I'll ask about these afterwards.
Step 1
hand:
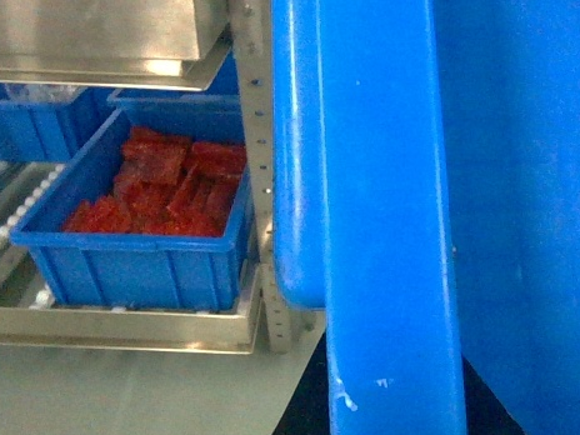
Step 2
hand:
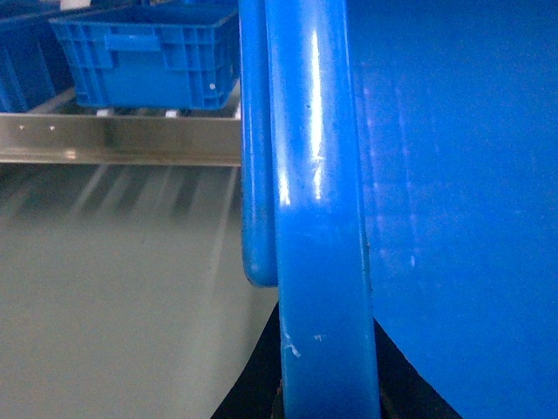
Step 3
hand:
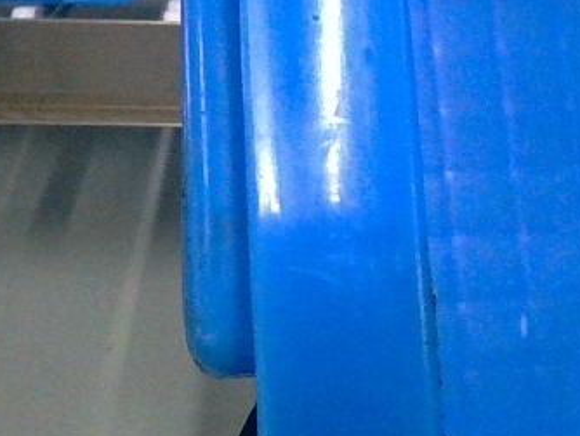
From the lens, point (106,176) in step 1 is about 104.9cm away.
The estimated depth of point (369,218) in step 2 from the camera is 23.4cm.
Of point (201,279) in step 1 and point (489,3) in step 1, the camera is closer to point (489,3) in step 1.
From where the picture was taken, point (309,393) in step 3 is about 6.4cm away.
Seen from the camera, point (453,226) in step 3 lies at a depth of 22.8cm.
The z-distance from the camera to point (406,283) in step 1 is 6.1cm.
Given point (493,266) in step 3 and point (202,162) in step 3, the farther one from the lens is point (493,266) in step 3.
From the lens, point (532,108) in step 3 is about 23.3cm away.
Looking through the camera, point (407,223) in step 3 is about 6.7cm away.
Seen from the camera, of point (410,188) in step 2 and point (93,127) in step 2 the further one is point (93,127) in step 2.
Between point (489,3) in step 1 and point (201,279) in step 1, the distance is 71.2cm.
